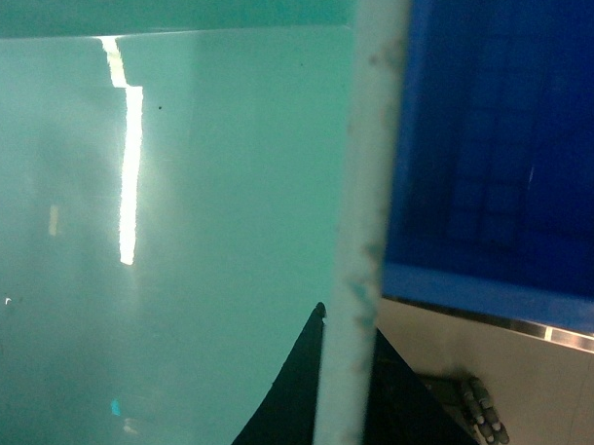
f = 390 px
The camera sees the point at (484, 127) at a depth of 342mm.
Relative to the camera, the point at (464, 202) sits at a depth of 341mm.
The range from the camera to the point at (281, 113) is 149mm.
